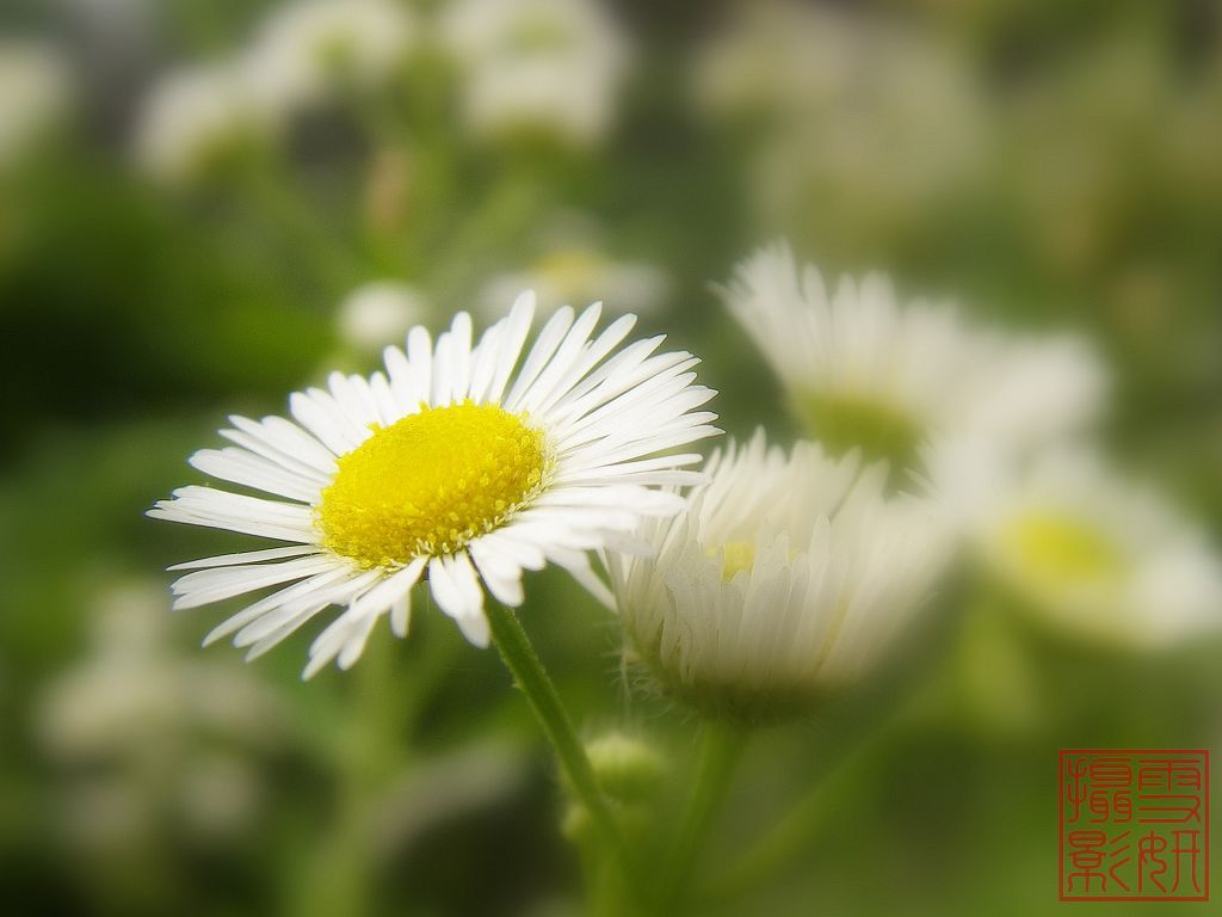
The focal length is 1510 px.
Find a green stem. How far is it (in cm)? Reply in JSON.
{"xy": [554, 724], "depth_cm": 5.5}
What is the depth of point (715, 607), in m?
0.06
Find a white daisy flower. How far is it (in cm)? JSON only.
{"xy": [448, 479], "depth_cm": 6.0}
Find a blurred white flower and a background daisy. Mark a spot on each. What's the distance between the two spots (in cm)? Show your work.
Blurred white flower: at (907, 363), depth ≈ 8.5 cm
Background daisy: at (775, 580), depth ≈ 5.5 cm
Offset across the image ≈ 1.5 cm
Depth offset = 8.5 − 5.5 = 3.0 cm
Distance = √(offset across the image² + depth offset²) = √(1.5² + 3.0²) = 3.4 cm
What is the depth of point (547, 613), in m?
0.11
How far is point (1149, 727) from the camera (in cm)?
10.6
